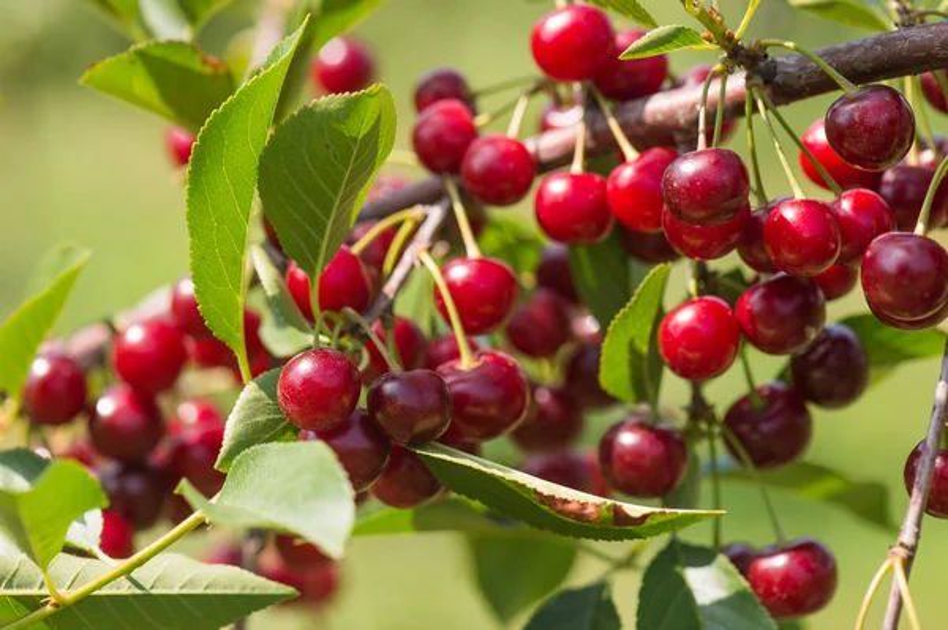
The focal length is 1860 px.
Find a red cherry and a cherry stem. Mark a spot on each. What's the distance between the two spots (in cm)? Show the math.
Red cherry: at (642, 458), depth ≈ 42.1 cm
Cherry stem: at (451, 311), depth ≈ 40.2 cm
Difference in the image plane ≈ 5.4 cm
Depth difference = 42.1 − 40.2 = 1.9 cm
Total distance = √(difference in the image plane² + depth difference²) = √(5.4² + 1.9²) = 5.7 cm
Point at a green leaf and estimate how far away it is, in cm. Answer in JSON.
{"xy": [229, 196], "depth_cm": 36.8}
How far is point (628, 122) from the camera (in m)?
0.43
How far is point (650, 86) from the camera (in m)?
0.44
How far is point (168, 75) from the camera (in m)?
0.47
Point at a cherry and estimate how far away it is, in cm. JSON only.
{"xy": [485, 397], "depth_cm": 38.9}
